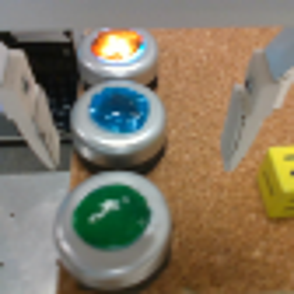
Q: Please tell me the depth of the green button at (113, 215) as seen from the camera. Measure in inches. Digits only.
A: 7.9
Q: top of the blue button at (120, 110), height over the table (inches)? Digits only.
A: 1.8
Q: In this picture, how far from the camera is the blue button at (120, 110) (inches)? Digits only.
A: 9.9
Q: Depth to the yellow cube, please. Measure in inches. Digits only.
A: 9.3
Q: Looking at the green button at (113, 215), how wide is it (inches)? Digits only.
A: 1.3
